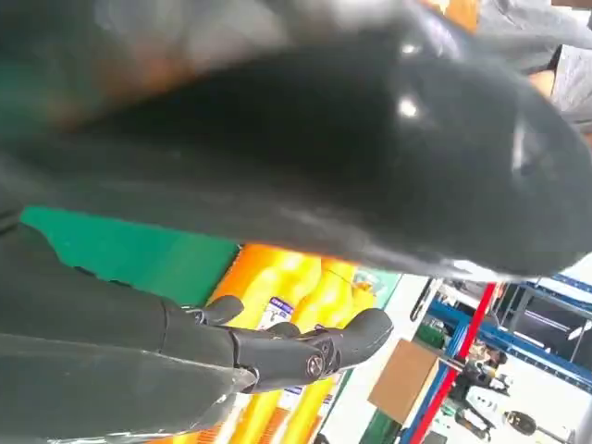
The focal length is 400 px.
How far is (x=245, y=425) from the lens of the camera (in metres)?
0.426

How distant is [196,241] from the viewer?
0.341 meters

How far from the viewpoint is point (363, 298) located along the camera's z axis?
2.010ft

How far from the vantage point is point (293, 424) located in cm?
52.9

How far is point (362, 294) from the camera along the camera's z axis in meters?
0.613
